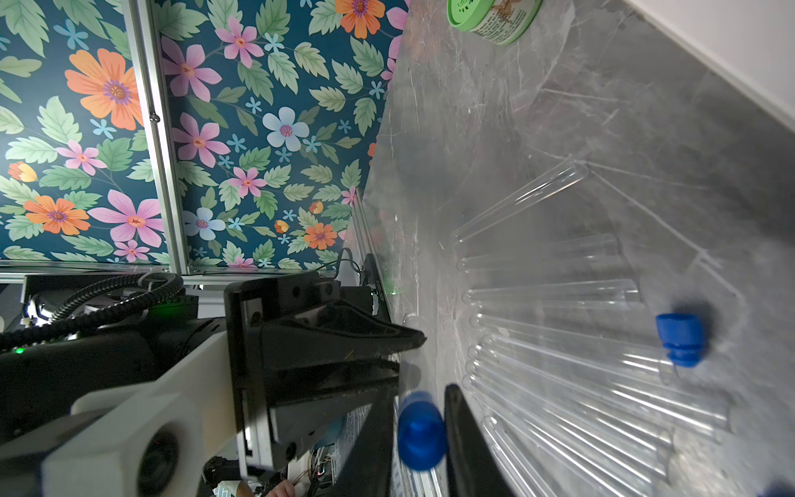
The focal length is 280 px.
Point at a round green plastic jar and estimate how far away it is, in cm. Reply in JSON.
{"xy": [498, 19], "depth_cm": 22.1}
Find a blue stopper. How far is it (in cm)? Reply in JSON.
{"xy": [680, 330], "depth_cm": 12.7}
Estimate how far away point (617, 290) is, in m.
0.16
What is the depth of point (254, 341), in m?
0.15
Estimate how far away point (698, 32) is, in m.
0.09
